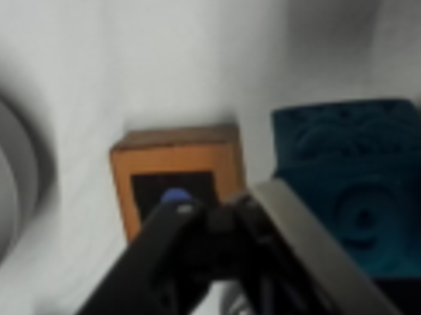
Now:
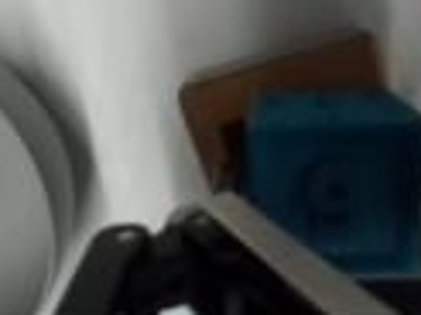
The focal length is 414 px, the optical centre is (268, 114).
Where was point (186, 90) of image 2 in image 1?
[114, 149]
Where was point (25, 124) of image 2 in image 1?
[14, 154]
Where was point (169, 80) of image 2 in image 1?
[113, 132]
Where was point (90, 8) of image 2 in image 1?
[71, 79]
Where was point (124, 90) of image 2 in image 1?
[84, 132]
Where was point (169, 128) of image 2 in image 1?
[108, 162]
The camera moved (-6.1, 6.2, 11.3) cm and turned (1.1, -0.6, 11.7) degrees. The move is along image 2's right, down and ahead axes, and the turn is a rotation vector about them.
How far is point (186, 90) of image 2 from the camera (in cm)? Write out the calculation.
Match in image 1: (114, 149)
Lens distortion: small
With the camera's turn undone = (114, 149) rotated by (-1.1, 0.6, -11.7) degrees = (130, 187)
Shift in y = 187 - 90 = 97 px
Pixels from centre = 187 - 114 = 73 px
Depth = (focal length × move down - pixels from centre × move ahead) / shift = (414 × 6.2 - 73 × 11.3) / 97 = (2566.8 - 824.9) / 97 = 1741.9 / 97 = 18.0 cm
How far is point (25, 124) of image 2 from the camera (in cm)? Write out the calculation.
Match in image 1: (14, 154)
Lens distortion: small
With the camera's turn undone = (14, 154) rotated by (-1.1, 0.6, -11.7) degrees = (33, 212)
Shift in y = 212 - 124 = 88 px
Pixels from centre = 212 - 114 = 98 px
Depth = (focal length × move down - pixels from centre × move ahead) / shift = (414 × 6.2 - 98 × 11.3) / 88 = (2566.8 - 1107.4) / 88 = 1459.4 / 88 = 16.6 cm
